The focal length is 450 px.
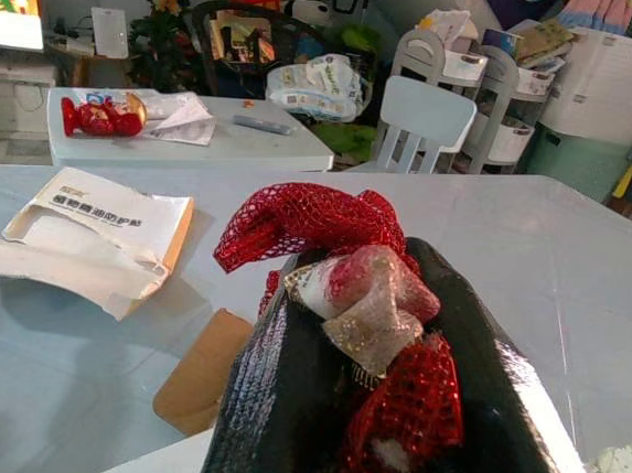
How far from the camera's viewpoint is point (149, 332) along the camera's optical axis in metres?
0.243

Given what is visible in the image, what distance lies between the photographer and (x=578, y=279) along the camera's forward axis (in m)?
0.418

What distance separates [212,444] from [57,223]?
0.286m

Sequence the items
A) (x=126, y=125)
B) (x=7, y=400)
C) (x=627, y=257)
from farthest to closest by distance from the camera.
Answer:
(x=126, y=125) → (x=627, y=257) → (x=7, y=400)

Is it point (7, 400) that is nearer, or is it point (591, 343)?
point (7, 400)

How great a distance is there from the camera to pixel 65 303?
246 millimetres

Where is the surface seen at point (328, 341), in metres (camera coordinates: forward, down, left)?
(0.064, 0.015, -0.002)

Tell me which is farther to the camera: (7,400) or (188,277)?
(188,277)

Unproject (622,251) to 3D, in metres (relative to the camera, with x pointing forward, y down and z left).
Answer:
(0.501, 0.018, -0.348)

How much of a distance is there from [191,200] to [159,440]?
0.618ft

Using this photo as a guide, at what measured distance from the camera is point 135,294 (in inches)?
8.90

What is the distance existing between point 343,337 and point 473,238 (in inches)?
16.01

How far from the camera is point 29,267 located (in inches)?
9.54

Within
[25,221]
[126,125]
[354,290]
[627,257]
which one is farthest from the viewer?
[126,125]

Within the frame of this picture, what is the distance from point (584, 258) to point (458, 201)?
0.142 meters

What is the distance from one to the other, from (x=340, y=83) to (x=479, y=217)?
4.639 ft

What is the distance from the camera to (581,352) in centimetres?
32.3

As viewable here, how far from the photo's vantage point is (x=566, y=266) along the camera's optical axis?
17.21 inches

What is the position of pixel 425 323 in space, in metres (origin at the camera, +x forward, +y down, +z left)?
(0.066, 0.013, -0.016)

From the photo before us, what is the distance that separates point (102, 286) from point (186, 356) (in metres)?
0.063

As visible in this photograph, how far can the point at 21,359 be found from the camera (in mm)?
211

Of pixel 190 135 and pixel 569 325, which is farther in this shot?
pixel 190 135

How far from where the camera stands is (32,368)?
0.209 metres
